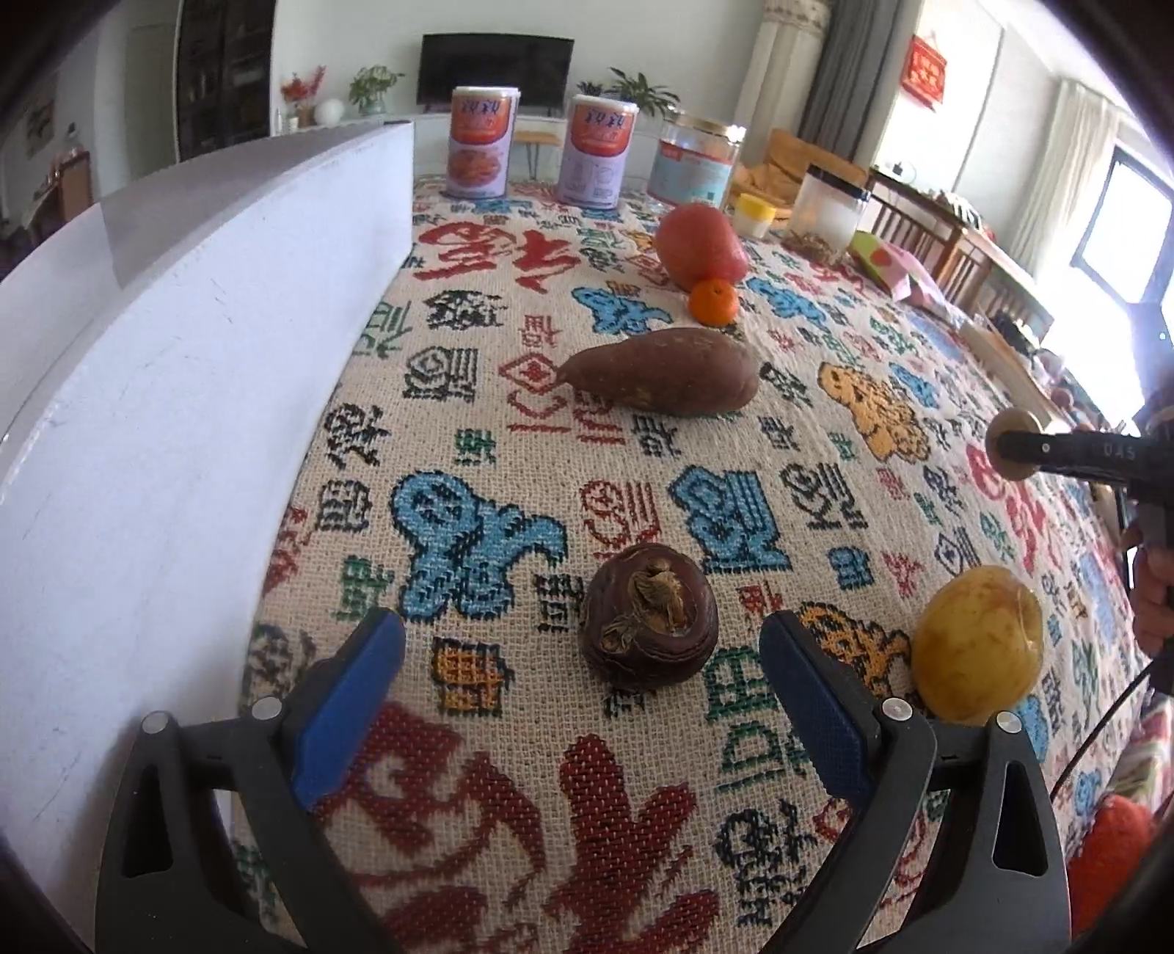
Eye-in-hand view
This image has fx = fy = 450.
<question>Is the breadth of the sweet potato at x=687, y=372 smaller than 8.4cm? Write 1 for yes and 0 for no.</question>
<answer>1</answer>
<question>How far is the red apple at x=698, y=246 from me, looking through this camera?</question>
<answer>approximately 25.4cm</answer>
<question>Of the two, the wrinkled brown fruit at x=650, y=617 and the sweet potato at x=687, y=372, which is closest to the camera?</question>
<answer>the wrinkled brown fruit</answer>
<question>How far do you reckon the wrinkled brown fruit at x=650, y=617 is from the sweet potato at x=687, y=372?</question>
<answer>approximately 10.7cm</answer>
